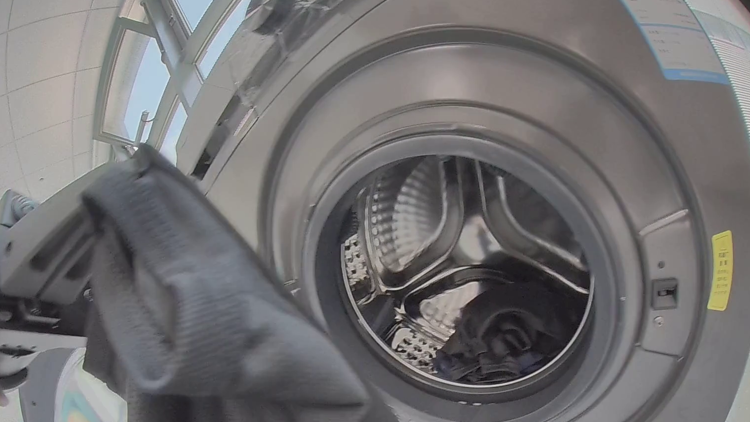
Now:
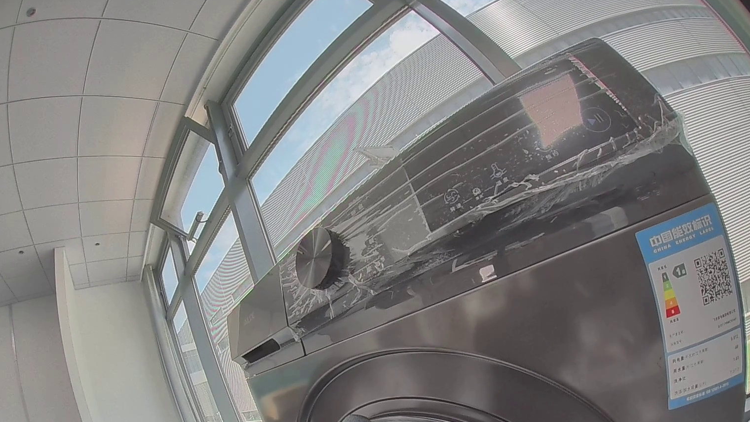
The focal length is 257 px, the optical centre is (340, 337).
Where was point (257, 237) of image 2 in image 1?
hidden
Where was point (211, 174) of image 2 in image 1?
[153, 67]
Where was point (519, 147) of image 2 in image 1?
out of view
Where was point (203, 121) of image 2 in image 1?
[140, 18]
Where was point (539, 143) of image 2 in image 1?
out of view
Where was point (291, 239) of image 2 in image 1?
hidden
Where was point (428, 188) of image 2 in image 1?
out of view
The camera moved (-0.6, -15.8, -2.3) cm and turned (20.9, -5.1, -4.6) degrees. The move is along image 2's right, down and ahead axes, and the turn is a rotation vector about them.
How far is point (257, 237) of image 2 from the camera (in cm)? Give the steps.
In image 1: hidden, so can't triangulate
Depth: about 150.1 cm
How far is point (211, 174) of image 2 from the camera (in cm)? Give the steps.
In image 1: (153, 67)
Lens distortion: too large to triangulate
Depth: about 182.6 cm
